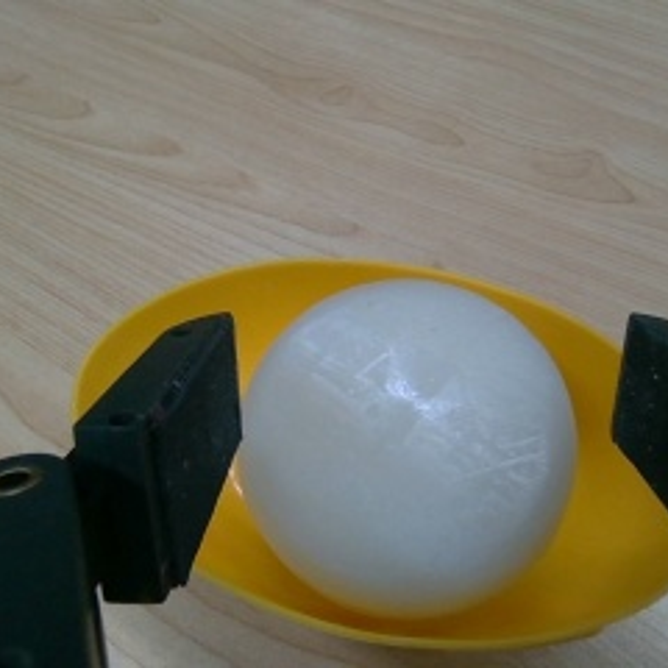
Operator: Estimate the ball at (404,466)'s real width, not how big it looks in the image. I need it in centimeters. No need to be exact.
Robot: about 6 cm
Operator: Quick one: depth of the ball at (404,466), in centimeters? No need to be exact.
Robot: about 11 cm
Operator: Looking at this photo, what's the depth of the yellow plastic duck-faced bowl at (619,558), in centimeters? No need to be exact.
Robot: about 11 cm
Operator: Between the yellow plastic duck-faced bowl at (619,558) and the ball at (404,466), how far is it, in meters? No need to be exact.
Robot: about 0.04 m
